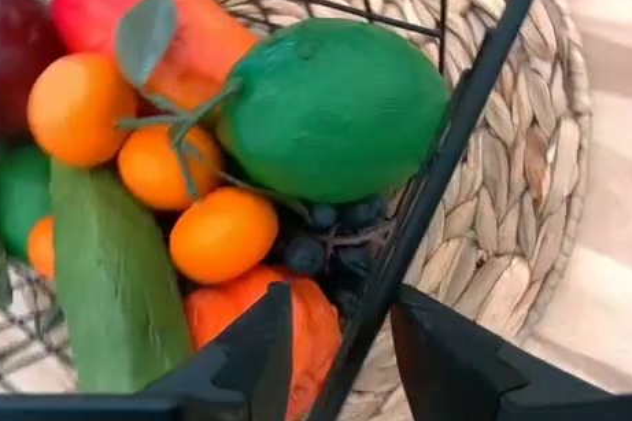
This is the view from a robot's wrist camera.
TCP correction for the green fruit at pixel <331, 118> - Left: 0 centimetres, then up: 4 centimetres.
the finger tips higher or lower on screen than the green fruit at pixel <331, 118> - Lower.
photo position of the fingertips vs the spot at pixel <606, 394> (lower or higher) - Higher.
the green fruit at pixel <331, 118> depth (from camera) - 15 centimetres.
